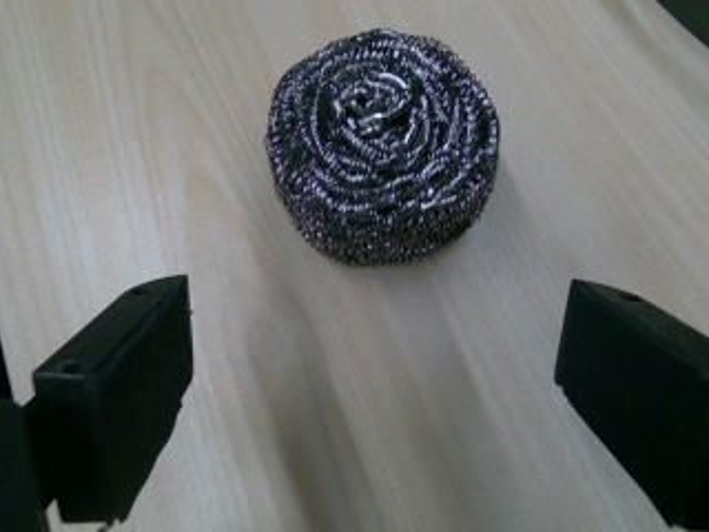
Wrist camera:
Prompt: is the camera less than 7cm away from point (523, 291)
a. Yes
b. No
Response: b. No

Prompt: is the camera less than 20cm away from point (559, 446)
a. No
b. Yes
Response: b. Yes

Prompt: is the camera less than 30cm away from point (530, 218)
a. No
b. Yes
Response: b. Yes

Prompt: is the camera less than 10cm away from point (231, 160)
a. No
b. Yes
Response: a. No

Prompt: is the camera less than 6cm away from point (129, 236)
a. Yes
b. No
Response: b. No

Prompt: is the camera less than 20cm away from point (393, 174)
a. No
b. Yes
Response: b. Yes

